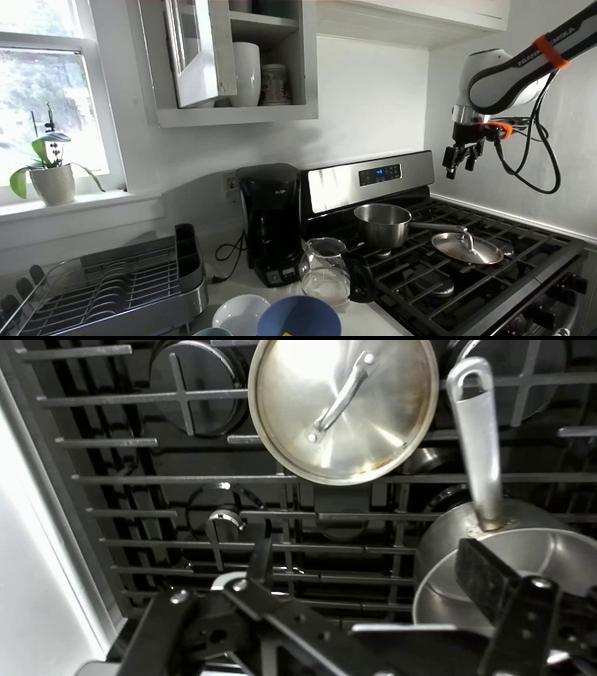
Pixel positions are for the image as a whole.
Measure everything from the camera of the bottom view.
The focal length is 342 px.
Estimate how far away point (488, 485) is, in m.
0.279
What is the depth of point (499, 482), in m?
0.281
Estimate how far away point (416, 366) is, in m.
0.335
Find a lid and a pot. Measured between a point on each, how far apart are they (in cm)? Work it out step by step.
Lid: pixel (373, 428), depth ≈ 37.0 cm
Pot: pixel (447, 535), depth ≈ 34.2 cm
Offset across the image ≈ 13.3 cm
Depth offset = 37.0 - 34.2 = 2.8 cm
Distance = sqrt(offset across the image^2 + depth offset^2) = sqrt(13.3^2 + 2.8^2) = 13.6 cm
